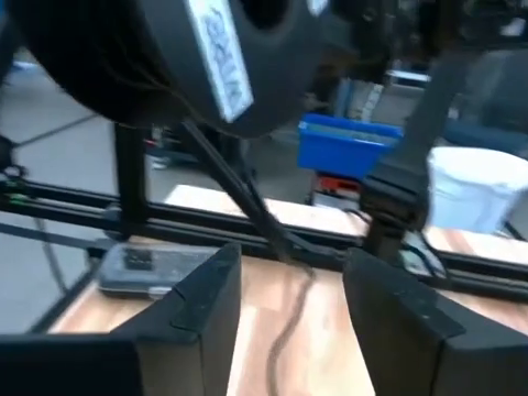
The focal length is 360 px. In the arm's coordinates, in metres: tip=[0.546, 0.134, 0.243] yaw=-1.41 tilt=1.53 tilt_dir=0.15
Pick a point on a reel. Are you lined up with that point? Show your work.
Reel: at (151, 55)
Going straight down, the gripper lands at: (295, 260)
Gap right in the image ~ -0.032 m
Gap up in the image ~ -0.035 m (measured in the arm's xy plane; from this camera angle, the point appears above the landing spot)
Image right, in the arm's axes = (cos(yaw), sin(yaw)) = (cos(-1.41), sin(-1.41)) = (0.160, -0.987)
Image up, in the arm's axes = (-sin(yaw), cos(yaw)) = (0.987, 0.160)
Move = gap right * image right + gap up * image up = -0.032 * (0.160, -0.987) + (-0.035) * (0.987, 0.160) = (-0.040, 0.026) m
Goal = tip + move = (0.546, 0.134) + (-0.040, 0.026) = (0.506, 0.160) m
Length of the move = sqrt((-0.040)**2 + 0.026**2) = 0.048 m
Lined up (within 0.02 m)? 0.048 >= 0.02, so no
